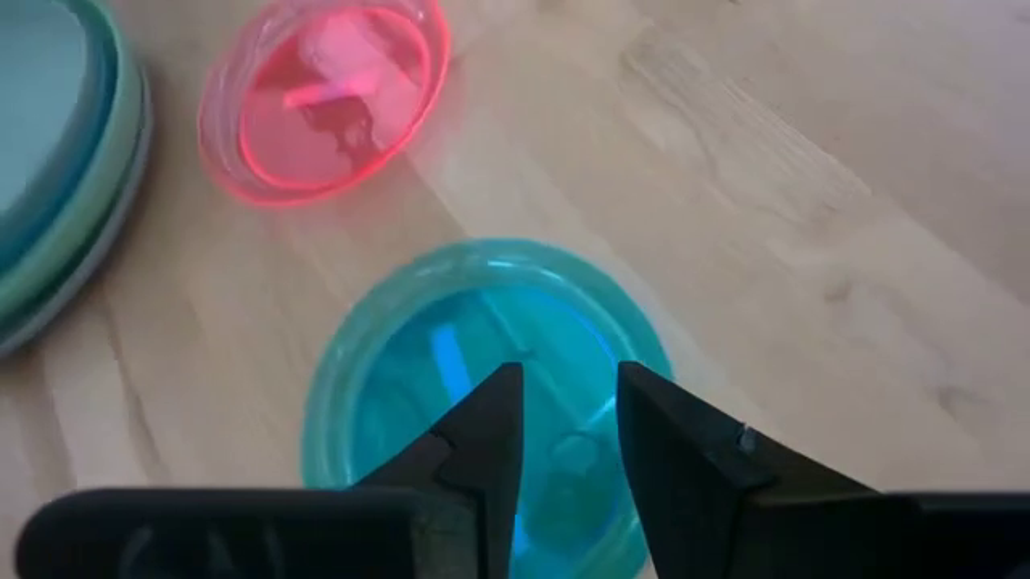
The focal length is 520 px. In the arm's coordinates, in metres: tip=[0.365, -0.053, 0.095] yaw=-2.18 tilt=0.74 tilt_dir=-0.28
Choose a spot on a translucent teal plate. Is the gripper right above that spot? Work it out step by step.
Translucent teal plate: at (494, 299)
Going straight down, the gripper lands at: (618, 427)
Gap right in the picture ≈ -0.051 m
Gap up in the picture ≈ 0.057 m
Picture right, in the arm's axes = (cos(yaw), sin(yaw)) = (cos(-2.18), sin(-2.18)) = (-0.572, -0.820)
Picture up, in the arm's axes = (-sin(yaw), cos(yaw)) = (0.820, -0.572)
Move = gap right * picture right + gap up * picture up = -0.051 * (-0.572, -0.820) + 0.057 * (0.820, -0.572) = (0.076, 0.009) m
Target = tip + move = (0.365, -0.053) + (0.076, 0.009) = (0.441, -0.044) m
Distance to move = sqrt(0.076^2 + 0.009^2) = 0.077 m
Lined up (within 0.02 m)? 0.077 >= 0.02, so no
